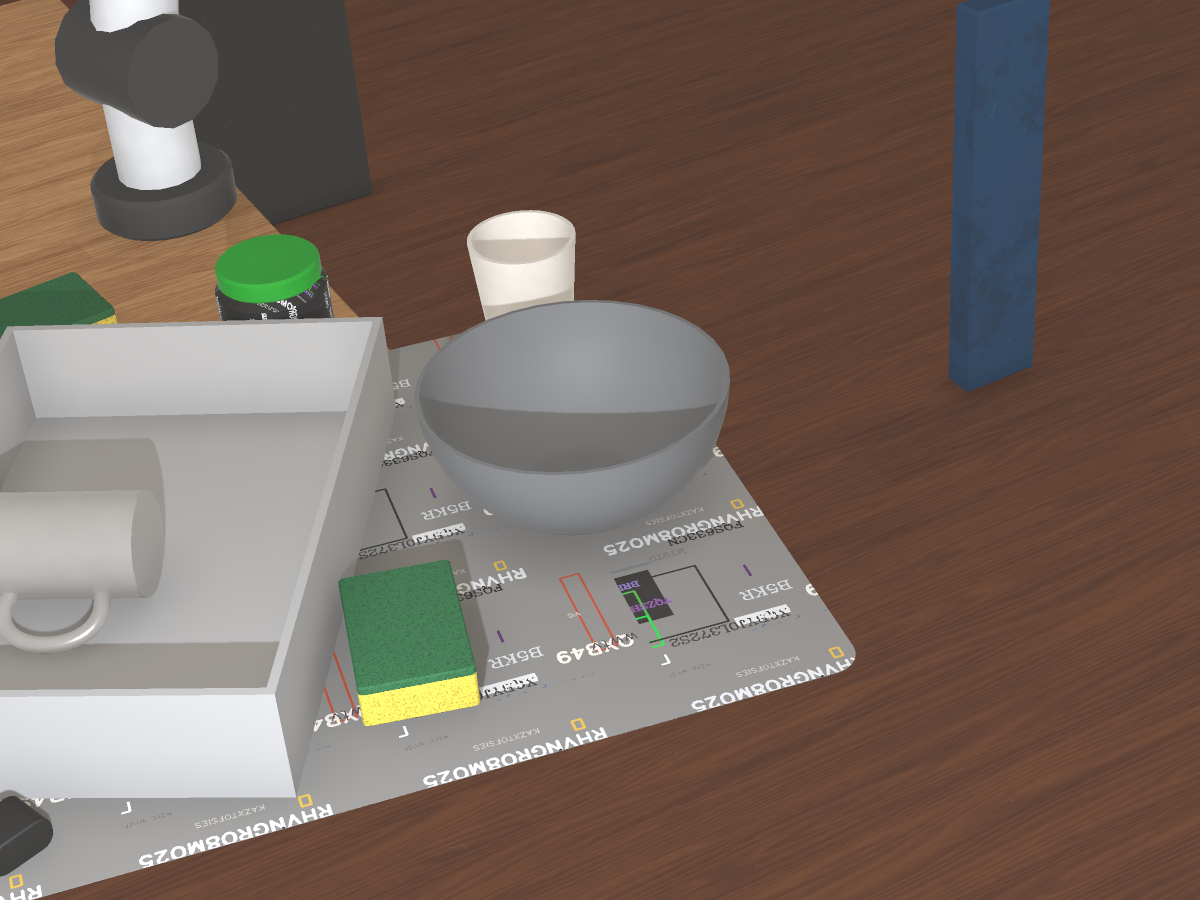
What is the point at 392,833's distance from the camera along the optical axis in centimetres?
235.6

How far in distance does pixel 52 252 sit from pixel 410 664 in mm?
652

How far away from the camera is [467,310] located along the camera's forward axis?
3.23m

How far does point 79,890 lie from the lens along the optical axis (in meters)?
2.32

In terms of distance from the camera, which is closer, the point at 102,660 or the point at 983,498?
the point at 102,660

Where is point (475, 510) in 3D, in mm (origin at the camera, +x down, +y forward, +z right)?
(39, 1410, -80)

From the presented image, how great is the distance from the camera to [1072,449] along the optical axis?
284.0cm

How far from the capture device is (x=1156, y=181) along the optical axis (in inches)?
133.94

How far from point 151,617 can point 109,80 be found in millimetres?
512

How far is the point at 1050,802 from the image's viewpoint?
91.44 inches

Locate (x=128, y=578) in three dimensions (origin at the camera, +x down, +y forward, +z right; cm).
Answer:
(7.7, 131.2, -28.2)

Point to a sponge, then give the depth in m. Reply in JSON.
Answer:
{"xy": [408, 643], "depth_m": 1.258}

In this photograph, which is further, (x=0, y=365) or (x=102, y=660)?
(x=0, y=365)

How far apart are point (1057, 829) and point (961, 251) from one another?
2.836 feet

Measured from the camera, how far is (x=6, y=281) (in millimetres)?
1701

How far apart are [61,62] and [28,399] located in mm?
323

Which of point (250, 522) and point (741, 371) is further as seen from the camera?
point (741, 371)

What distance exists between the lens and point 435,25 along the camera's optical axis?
13.403 feet
